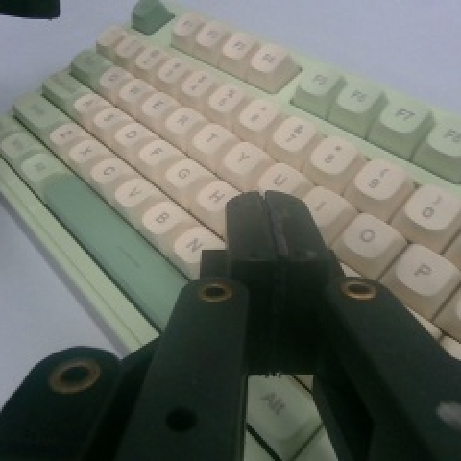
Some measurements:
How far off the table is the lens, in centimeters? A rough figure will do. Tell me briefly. The camera is 15 cm above the table.
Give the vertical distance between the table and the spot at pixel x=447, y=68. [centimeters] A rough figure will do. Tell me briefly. The spot at pixel x=447, y=68 is 0 cm above the table.
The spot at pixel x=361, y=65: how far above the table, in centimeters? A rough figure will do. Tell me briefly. Measured up from the table, the spot at pixel x=361, y=65 is at 0 cm.
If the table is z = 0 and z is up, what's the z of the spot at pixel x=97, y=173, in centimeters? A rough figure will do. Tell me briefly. Measured up from the table, the spot at pixel x=97, y=173 is at 3 cm.
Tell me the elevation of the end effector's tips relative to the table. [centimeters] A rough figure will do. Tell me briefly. The fingertips are 5 cm off the table.
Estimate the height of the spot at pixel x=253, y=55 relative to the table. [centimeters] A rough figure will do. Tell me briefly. Relative to the table, the height of the spot at pixel x=253, y=55 is 4 cm.
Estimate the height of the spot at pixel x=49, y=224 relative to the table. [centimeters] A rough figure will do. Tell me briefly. Relative to the table, the height of the spot at pixel x=49, y=224 is 2 cm.
